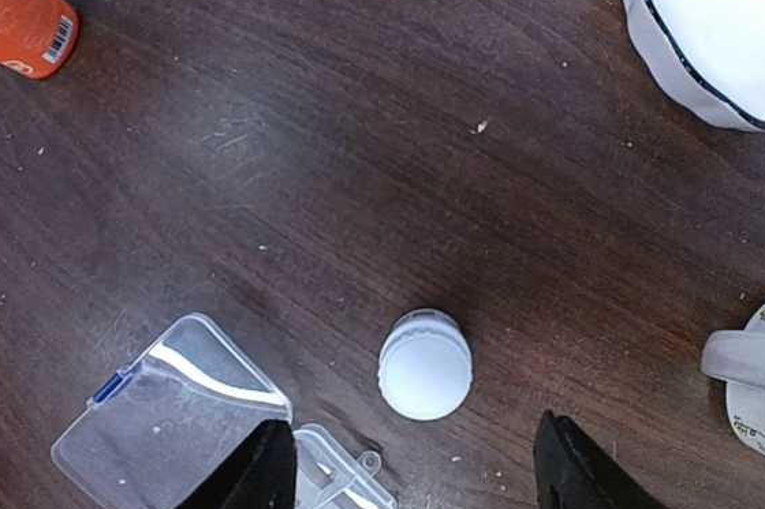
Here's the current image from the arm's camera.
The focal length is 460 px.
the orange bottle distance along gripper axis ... 136 mm
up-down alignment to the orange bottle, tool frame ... up 102 mm
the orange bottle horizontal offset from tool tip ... left 210 mm
